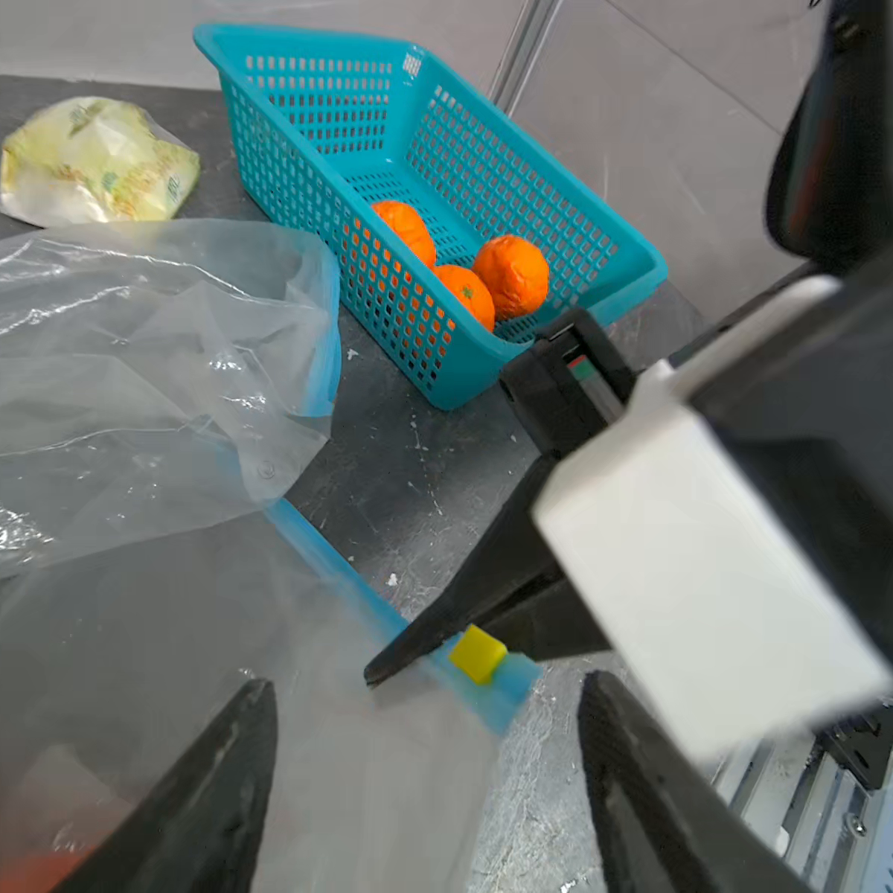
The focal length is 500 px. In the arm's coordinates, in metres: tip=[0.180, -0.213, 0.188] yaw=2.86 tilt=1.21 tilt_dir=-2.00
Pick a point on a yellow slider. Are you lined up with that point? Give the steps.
Yellow slider: pixel (476, 653)
Going straight down, the gripper lands at: (429, 711)
Gap right in the image ≈ 0.015 m
Gap up in the image ≈ 0.015 m
Image right, in the arm's axes = (cos(yaw), sin(yaw)) = (cos(2.86), sin(2.86)) = (-0.961, 0.278)
Image up, in the arm's axes = (-sin(yaw), cos(yaw)) = (-0.278, -0.961)
Move = gap right * image right + gap up * image up = 0.015 * (-0.961, 0.278) + 0.015 * (-0.278, -0.961) = (-0.019, -0.010) m
Target = tip + move = (0.180, -0.213) + (-0.019, -0.010) = (0.161, -0.223) m
Distance to move = sqrt((-0.019)^2 + (-0.010)^2) = 0.021 m
Lined up (within 0.02 m)? 0.021 >= 0.02, so no
